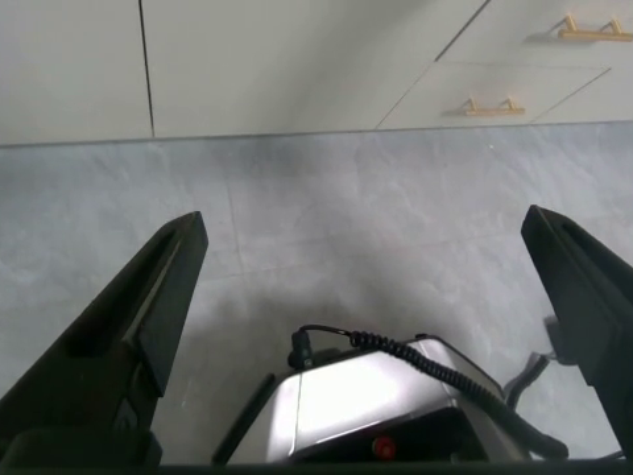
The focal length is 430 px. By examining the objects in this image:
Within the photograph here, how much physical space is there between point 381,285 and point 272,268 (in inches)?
8.97

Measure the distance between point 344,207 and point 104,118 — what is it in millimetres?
462

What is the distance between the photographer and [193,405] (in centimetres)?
72.3

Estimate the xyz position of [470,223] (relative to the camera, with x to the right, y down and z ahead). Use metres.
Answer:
(0.352, -0.033, 0.969)

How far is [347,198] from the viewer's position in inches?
34.80

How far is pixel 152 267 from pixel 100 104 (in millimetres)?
486

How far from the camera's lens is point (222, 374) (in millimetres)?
743

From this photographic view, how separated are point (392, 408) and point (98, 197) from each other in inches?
22.71

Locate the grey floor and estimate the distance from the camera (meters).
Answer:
(350,173), 0.895 meters

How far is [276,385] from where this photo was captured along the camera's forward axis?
1.832 feet

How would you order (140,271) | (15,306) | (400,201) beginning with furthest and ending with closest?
(400,201), (15,306), (140,271)

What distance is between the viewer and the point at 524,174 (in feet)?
3.447

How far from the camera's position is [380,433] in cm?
55.6

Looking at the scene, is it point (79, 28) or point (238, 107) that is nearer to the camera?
point (79, 28)

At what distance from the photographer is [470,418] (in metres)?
0.595

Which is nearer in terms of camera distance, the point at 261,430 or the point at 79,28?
the point at 79,28

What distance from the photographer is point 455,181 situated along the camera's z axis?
3.210 ft

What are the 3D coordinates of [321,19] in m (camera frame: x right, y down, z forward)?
(0.005, -0.234, 0.462)
